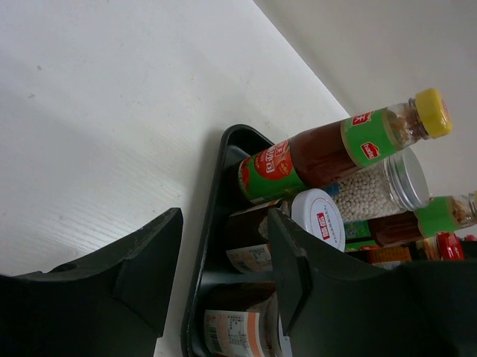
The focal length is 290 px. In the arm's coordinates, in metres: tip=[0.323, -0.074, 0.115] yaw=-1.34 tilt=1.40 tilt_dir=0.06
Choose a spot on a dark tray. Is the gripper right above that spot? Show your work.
Dark tray: at (242, 140)
Going straight down, the gripper lands at: (132, 247)
Gap right in the image ≈ 0.100 m
Gap up in the image ≈ 0.131 m
Image right, in the arm's axes = (cos(yaw), sin(yaw)) = (cos(-1.34), sin(-1.34)) = (0.229, -0.973)
Image up, in the arm's axes = (-sin(yaw), cos(yaw)) = (0.973, 0.229)
Move = gap right × image right + gap up × image up = 0.100 × (0.229, -0.973) + 0.131 × (0.973, 0.229) = (0.150, -0.067) m
Target = tip + move = (0.323, -0.074) + (0.150, -0.067) = (0.473, -0.141) m
Distance to move = √(0.150² + (-0.067)²) = 0.164 m
Lined up (within 0.02 m)? 0.164 ≥ 0.02, so no
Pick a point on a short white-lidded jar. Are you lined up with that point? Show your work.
Short white-lidded jar: at (390, 187)
Going straight down, the gripper lands at: (132, 247)
Gap right in the image ≈ 0.155 m
Gap up in the image ≈ 0.052 m
Image right, in the arm's axes = (cos(yaw), sin(yaw)) = (cos(-1.34), sin(-1.34)) = (0.229, -0.973)
Image up, in the arm's axes = (-sin(yaw), cos(yaw)) = (0.973, 0.229)
Move = gap right × image right + gap up × image up = 0.155 × (0.229, -0.973) + 0.052 × (0.973, 0.229) = (0.086, -0.139) m
Target = tip + move = (0.323, -0.074) + (0.086, -0.139) = (0.409, -0.213) m
Distance to move = √(0.086² + (-0.139)²) = 0.163 m
Lined up (within 0.02 m)? 0.163 ≥ 0.02, so no
